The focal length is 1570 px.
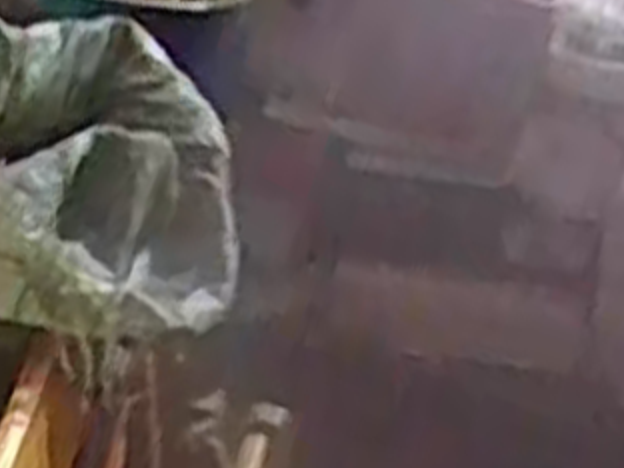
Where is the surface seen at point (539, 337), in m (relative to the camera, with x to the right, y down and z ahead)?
(0.175, 0.081, 1.253)

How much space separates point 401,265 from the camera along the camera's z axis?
1308mm

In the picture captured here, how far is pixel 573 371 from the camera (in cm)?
125.5

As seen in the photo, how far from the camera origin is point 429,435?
53.25 inches

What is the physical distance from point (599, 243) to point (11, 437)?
22.84 inches

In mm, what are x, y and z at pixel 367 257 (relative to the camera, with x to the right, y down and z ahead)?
(44, 19, 1317)

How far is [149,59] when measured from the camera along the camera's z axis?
3.448ft

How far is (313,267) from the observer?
52.91 inches

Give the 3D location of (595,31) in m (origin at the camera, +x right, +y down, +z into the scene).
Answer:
(0.229, -0.165, 1.338)

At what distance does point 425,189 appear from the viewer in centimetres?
127.0

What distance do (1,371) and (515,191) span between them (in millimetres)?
526

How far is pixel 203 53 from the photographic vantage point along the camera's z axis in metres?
1.30

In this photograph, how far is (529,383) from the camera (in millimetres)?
1284

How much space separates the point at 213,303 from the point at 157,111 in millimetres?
182

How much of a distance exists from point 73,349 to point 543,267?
1.670 ft

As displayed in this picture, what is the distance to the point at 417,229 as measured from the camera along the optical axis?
1.29 m

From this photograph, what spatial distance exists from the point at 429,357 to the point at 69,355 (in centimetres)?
55.2
